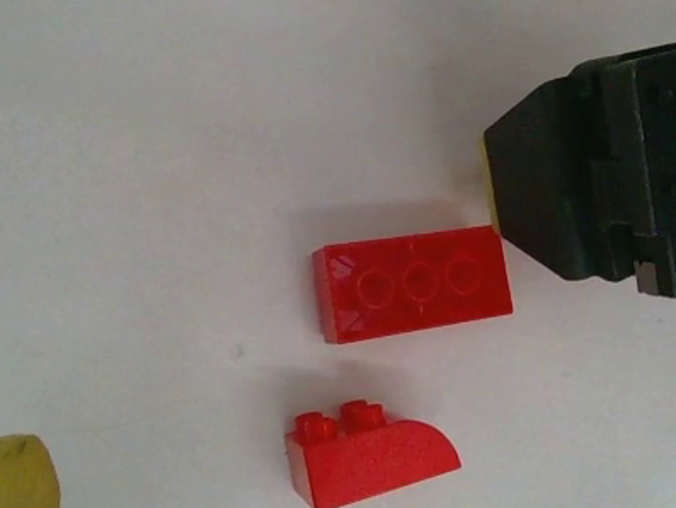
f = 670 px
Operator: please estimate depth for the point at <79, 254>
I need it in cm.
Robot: 21.6 centimetres.
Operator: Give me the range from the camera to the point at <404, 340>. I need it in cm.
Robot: 24.1 centimetres.
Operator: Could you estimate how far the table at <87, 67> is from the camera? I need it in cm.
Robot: 22.3 centimetres.
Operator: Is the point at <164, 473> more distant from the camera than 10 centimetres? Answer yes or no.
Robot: Yes.
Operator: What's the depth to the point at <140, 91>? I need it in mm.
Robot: 227 millimetres.
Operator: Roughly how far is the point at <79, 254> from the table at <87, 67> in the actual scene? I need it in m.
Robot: 0.062 metres.
